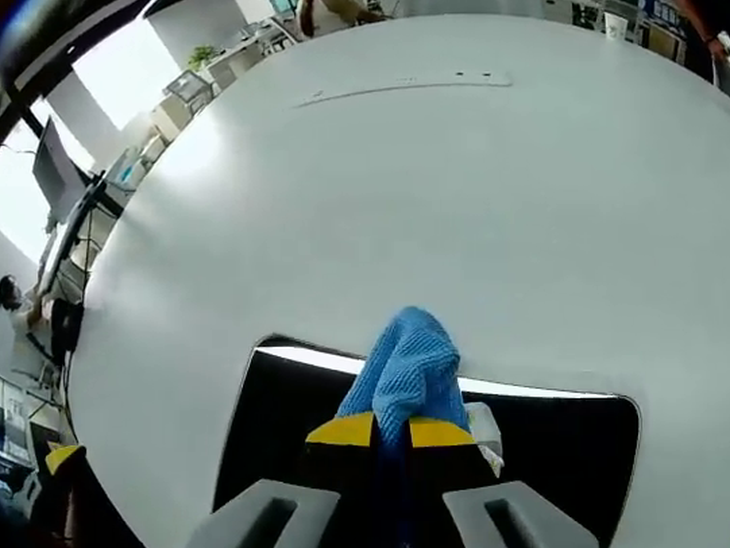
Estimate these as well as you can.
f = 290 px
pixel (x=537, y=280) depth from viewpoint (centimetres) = 14.5
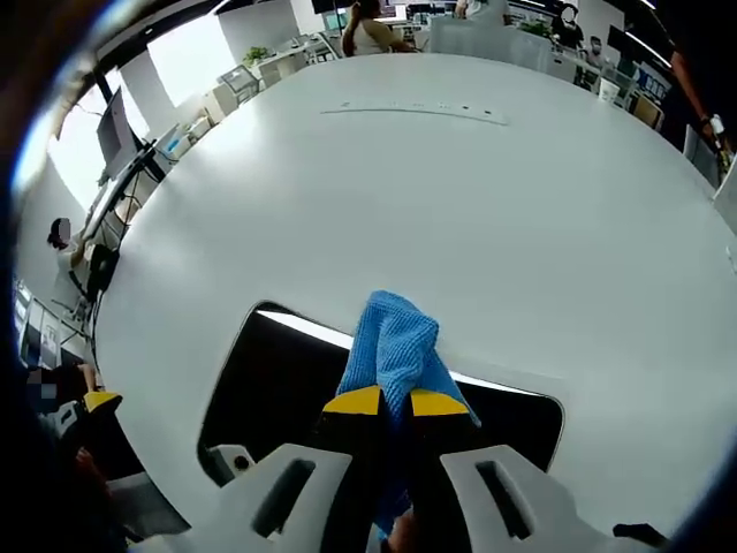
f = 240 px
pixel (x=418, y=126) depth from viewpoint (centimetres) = 27.0
